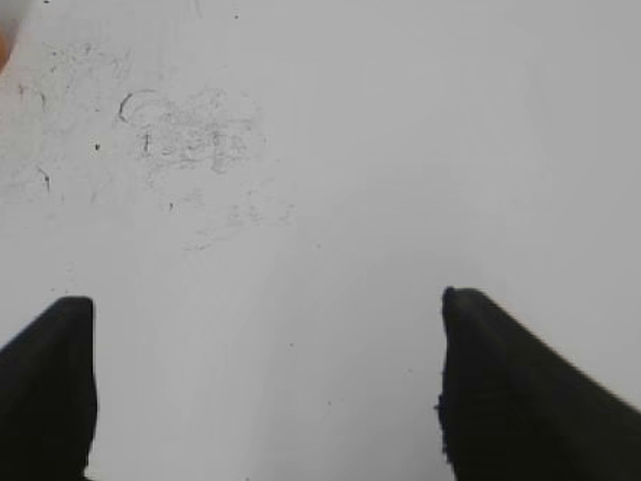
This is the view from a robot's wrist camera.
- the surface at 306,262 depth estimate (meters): 0.371
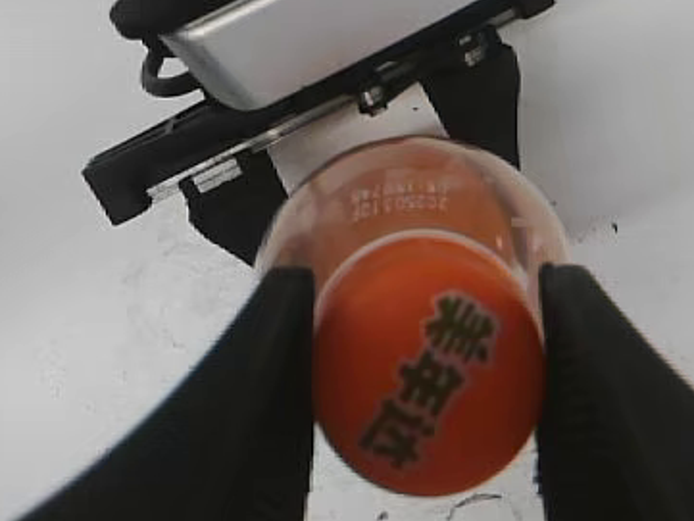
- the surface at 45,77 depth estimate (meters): 0.355
